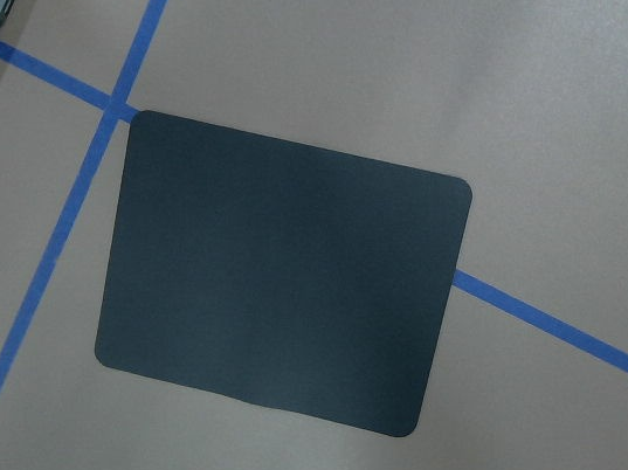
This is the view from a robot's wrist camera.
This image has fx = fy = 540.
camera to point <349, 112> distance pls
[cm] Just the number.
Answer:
31.9
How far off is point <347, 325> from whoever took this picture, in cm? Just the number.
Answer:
33.5
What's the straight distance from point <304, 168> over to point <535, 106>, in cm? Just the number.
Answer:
14.0
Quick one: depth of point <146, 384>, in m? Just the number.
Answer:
0.355
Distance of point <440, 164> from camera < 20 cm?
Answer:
no
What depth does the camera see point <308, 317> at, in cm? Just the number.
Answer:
33.7
